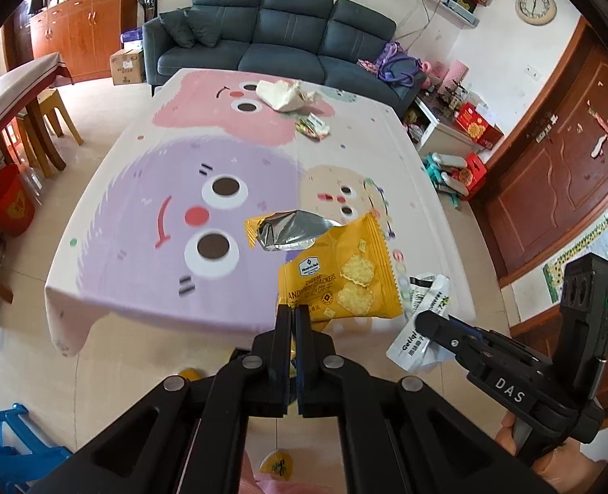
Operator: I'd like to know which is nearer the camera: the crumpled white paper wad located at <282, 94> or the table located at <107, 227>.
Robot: table
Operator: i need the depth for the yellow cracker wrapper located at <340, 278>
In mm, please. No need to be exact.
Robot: 139
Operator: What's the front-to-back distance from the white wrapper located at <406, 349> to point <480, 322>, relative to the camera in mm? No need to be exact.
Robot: 1094
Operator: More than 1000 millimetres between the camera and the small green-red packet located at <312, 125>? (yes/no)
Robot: no
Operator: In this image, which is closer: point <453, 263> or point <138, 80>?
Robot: point <453, 263>
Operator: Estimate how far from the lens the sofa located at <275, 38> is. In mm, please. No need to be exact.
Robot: 1610
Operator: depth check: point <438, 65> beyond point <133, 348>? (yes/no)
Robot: yes
